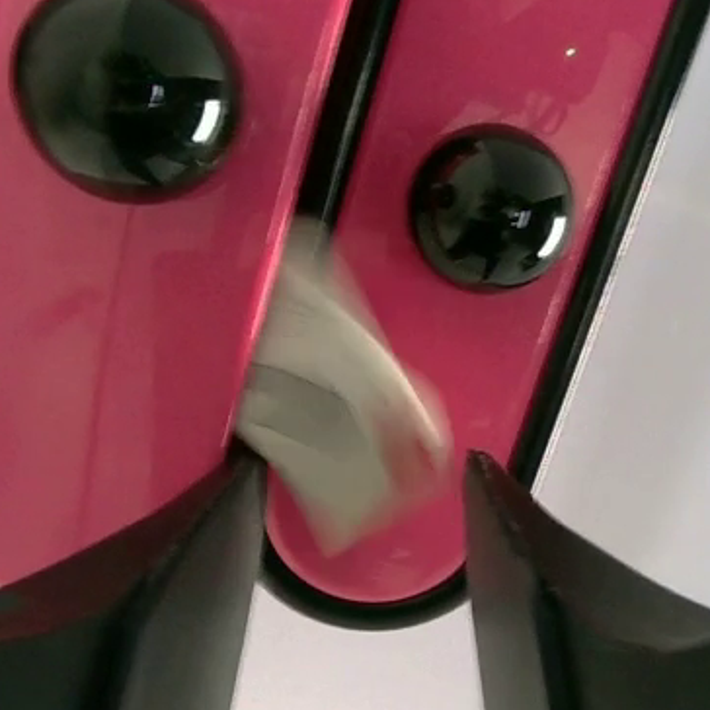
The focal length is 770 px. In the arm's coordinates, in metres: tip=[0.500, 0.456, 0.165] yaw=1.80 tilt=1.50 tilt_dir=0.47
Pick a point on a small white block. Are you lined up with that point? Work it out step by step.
Small white block: at (344, 412)
Going straight down, the gripper lands at: (360, 465)
Offset right in the image ~ 0.011 m, ignoring height (the point only appears left of the landing spot because of the viewpoint)
Offset up in the image ~ -0.001 m
Image right, in the arm's axes = (cos(yaw), sin(yaw)) = (cos(1.80), sin(1.80)) = (-0.227, 0.974)
Image up, in the arm's axes = (-sin(yaw), cos(yaw)) = (-0.974, -0.227)
Move = offset right * image right + offset up * image up = 0.011 * (-0.227, 0.974) + (-0.001) * (-0.974, -0.227) = (-0.002, 0.011) m
New position = tip + move = (0.500, 0.456) + (-0.002, 0.011) = (0.498, 0.467) m
Distance to move = sqrt((-0.002)**2 + 0.011**2) = 0.011 m
Lined up (within 0.02 m)? 0.011 < 0.02, so yes
